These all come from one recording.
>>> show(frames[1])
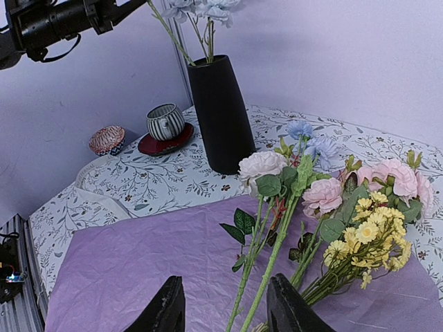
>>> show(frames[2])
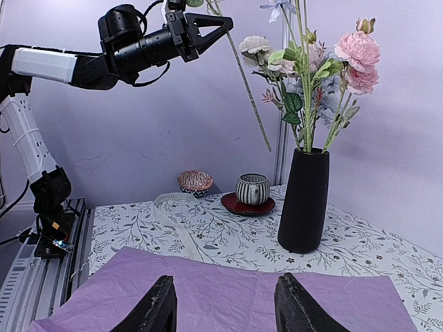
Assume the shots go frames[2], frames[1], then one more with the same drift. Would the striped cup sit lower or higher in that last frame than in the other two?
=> Higher
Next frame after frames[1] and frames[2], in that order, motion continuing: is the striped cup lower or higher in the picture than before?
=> Lower
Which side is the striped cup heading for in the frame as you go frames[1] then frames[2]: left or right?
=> Right
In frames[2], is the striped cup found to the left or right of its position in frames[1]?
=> Right
